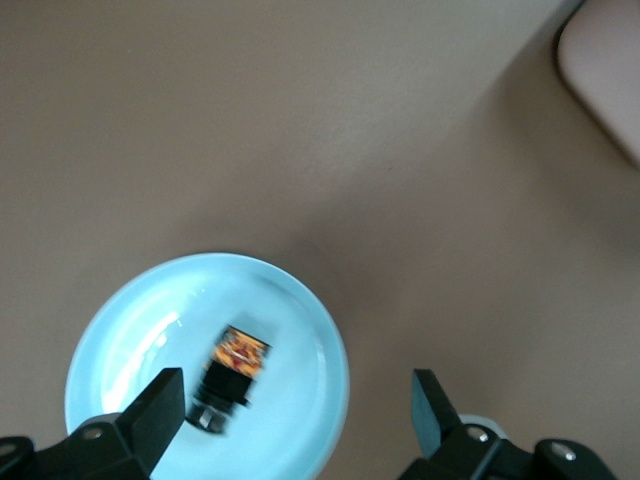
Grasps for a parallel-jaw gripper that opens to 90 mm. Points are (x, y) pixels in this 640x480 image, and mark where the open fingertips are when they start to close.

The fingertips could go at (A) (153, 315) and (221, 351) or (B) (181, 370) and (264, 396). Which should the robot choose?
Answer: B

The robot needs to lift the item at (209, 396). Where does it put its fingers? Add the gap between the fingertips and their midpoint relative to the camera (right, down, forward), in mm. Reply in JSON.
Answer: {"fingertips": [[189, 362], [263, 391]], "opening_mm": 57, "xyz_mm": [-68, 94, 275]}

